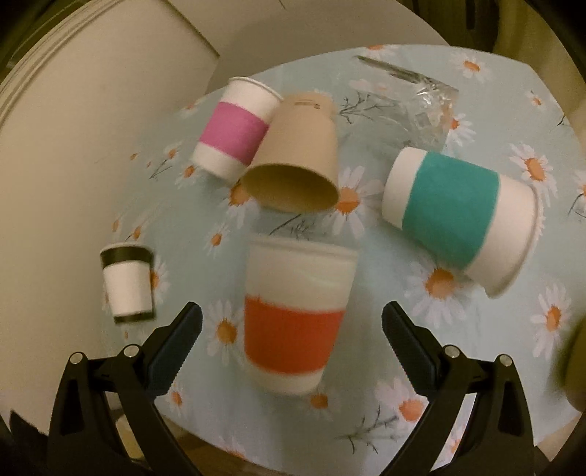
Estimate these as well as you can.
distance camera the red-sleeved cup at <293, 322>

10.8 centimeters

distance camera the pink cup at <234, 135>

17.4 centimeters

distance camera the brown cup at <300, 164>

12.3 centimeters

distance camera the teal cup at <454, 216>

9.0 centimeters

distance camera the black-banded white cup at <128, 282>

20.4 centimeters

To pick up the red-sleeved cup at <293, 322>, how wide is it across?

5.5 centimeters

